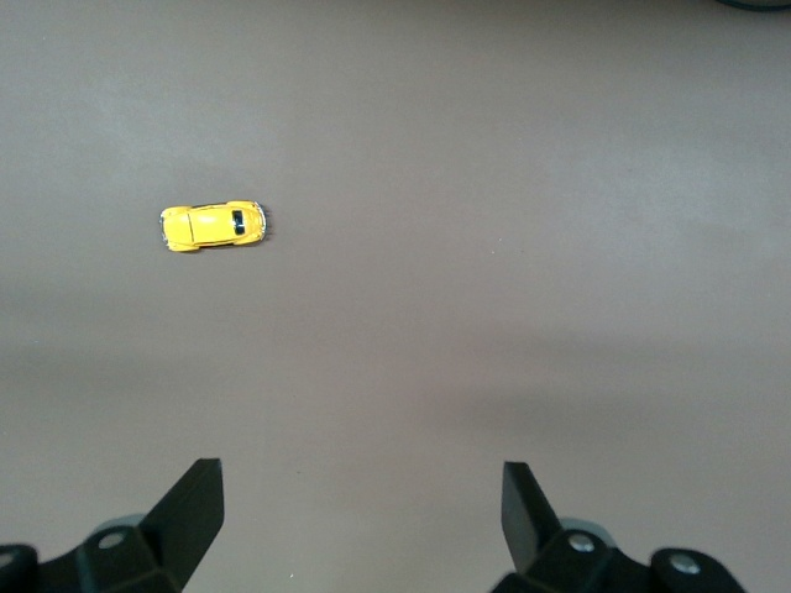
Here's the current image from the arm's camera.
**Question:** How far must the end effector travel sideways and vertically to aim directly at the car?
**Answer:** Left by 0.157 m and up by 0.099 m

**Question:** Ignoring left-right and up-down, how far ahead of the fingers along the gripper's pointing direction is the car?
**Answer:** 0.339 m

